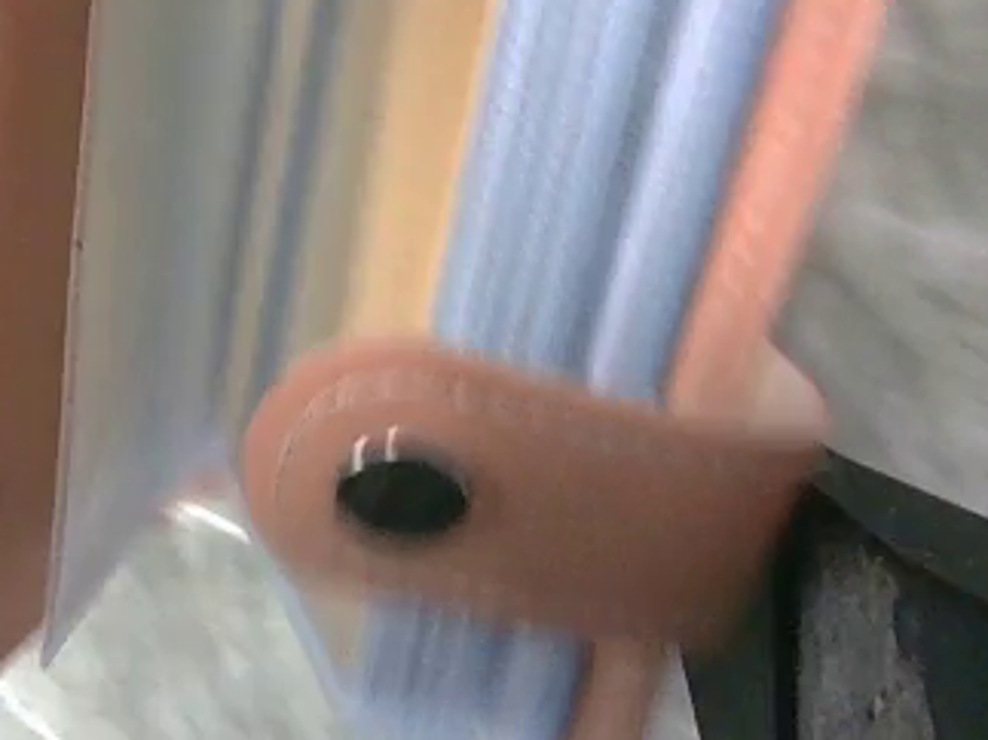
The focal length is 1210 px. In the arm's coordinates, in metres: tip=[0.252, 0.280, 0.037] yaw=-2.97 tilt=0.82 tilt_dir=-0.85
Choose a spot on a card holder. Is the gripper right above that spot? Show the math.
Card holder: at (619, 527)
Spot straight below the gripper: (418, 325)
Error right in the image: about 0.046 m
Error up in the image: about 0.002 m
Image right, in the arm's axes = (cos(yaw), sin(yaw)) = (cos(-2.97), sin(-2.97)) = (-0.985, -0.171)
Image up, in the arm's axes = (-sin(yaw), cos(yaw)) = (0.171, -0.985)
Move = error right * image right + error up * image up = 0.046 * (-0.985, -0.171) + 0.002 * (0.171, -0.985) = (-0.045, -0.010) m
Goal = tip + move = (0.252, 0.280) + (-0.045, -0.010) = (0.207, 0.270) m
Length of the move = sqrt((-0.045)^2 + (-0.010)^2) = 0.046 m
Lined up (within 0.02 m)? 0.046 >= 0.02, so no
